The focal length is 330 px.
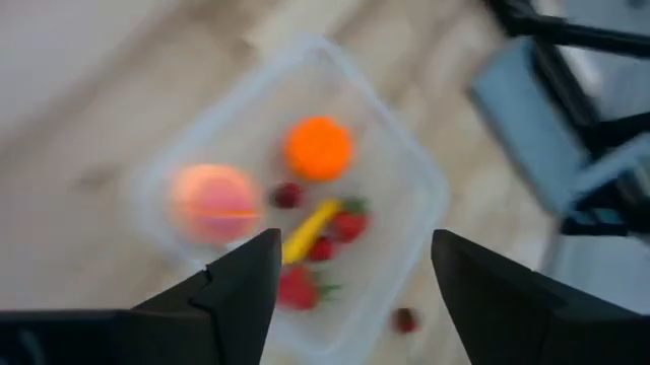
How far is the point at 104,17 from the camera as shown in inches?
8.54

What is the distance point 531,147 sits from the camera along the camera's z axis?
0.442 m

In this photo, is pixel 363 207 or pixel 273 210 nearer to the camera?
pixel 273 210

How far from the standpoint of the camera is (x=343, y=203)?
0.289 meters

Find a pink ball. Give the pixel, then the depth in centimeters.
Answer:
(214,204), 19.2 centimeters

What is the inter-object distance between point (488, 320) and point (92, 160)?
0.229m

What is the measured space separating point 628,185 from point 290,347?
2.124 feet

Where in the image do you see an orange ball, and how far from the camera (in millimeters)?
[317, 147], 242 millimeters

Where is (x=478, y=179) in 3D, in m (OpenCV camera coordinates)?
(0.182, -0.007, 0.395)

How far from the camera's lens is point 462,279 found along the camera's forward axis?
8.6cm

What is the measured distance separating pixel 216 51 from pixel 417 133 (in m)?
0.214

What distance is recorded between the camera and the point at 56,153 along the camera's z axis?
0.640 feet

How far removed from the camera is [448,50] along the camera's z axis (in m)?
0.398

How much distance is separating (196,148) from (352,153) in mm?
137

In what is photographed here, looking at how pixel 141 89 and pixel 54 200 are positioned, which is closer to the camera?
pixel 54 200

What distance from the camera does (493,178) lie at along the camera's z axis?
16.10 inches

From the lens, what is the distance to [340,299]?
0.279 m

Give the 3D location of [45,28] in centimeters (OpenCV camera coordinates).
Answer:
(-17.4, -9.7, 20.0)

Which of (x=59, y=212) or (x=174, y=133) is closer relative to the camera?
(x=59, y=212)
